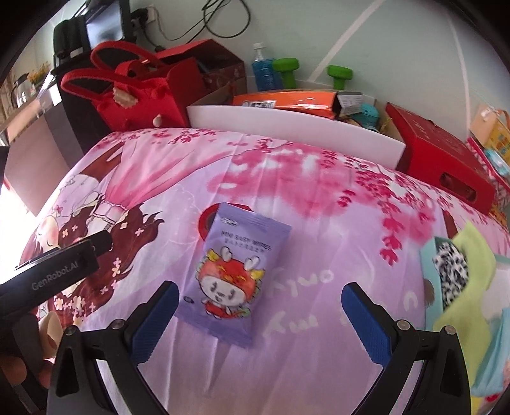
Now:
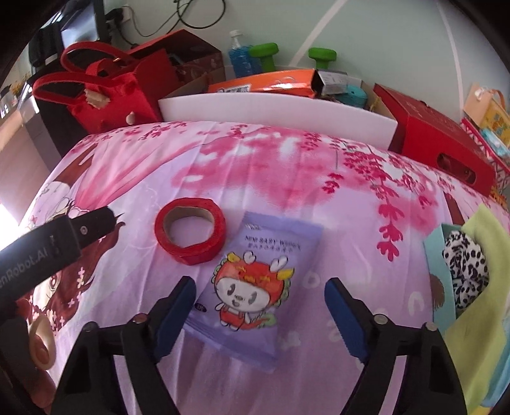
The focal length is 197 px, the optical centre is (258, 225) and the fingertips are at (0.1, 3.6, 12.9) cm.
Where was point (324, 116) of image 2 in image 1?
[340, 136]
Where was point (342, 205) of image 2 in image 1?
[353, 217]
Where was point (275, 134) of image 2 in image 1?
[298, 150]
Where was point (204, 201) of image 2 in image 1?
[242, 207]
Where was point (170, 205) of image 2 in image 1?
[211, 208]
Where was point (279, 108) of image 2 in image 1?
[301, 126]
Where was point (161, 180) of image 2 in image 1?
[197, 184]
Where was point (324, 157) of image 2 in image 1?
[340, 174]
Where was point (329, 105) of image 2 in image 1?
[346, 126]
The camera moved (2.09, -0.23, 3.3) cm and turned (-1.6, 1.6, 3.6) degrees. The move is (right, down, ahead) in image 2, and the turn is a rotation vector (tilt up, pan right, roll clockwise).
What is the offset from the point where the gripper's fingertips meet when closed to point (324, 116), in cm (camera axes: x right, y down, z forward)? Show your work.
In image 1: (340, 136)
Lens distortion: too large to triangulate
Depth: about 23.8 cm
Right of the camera: about 9.4 cm
Down from the camera: about -15.4 cm
From the fingertips = (right, down, depth) - fingertips = (9.4, -15.4, 23.8) - (0.1, 3.6, 12.9) = (9.3, -19.0, 10.9) cm
Would closing now pinch that exact spot? no
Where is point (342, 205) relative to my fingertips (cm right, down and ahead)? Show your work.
In image 1: (353, 217)
Lens distortion: small
Corrected for the turn = (353, 217) rotated by (1.6, -1.6, -3.6) degrees = (346, 206)
Shift in x = 346 - 342 = 4 px, too small to triangulate
Depth: about 16.2 cm
Right of the camera: about 7.4 cm
Down from the camera: about -1.7 cm
From the fingertips = (right, down, depth) - fingertips = (7.4, -1.7, 16.2) - (0.1, 3.6, 12.9) = (7.3, -5.3, 3.3) cm
Would closing now pinch that exact spot? no
